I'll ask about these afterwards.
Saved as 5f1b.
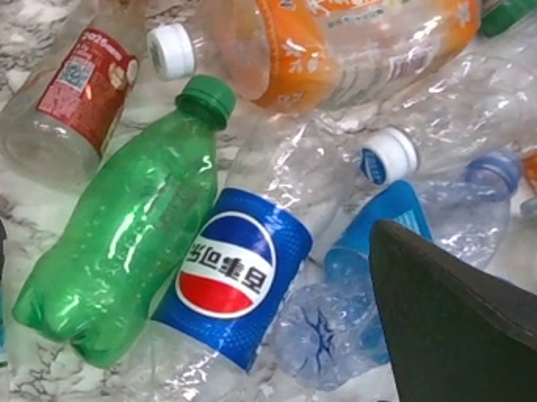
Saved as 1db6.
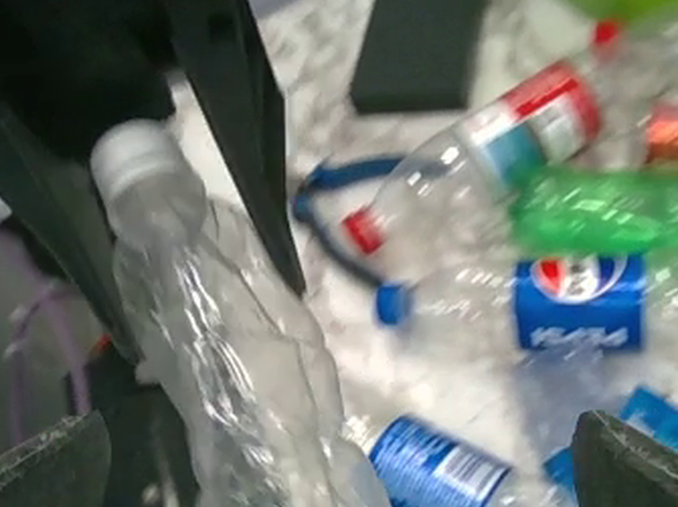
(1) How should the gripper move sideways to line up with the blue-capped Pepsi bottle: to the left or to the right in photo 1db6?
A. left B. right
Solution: B
